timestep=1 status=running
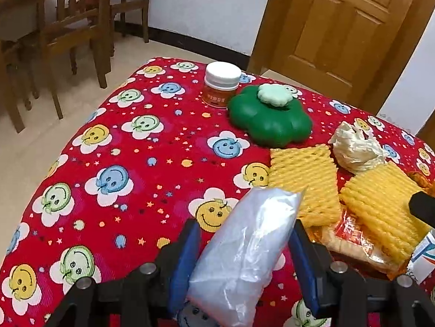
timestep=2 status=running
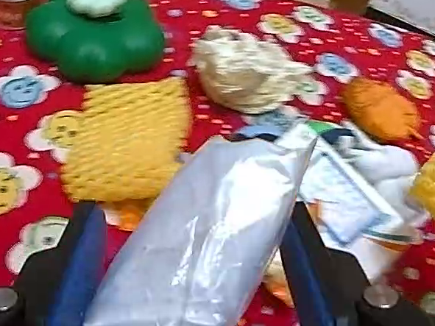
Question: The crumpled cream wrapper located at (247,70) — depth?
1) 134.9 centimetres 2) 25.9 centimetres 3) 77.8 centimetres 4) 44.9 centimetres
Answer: 2

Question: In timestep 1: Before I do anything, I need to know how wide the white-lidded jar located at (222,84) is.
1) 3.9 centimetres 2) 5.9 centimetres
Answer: 1

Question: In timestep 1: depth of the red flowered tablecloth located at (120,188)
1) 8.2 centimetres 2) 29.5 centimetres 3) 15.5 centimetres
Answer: 3

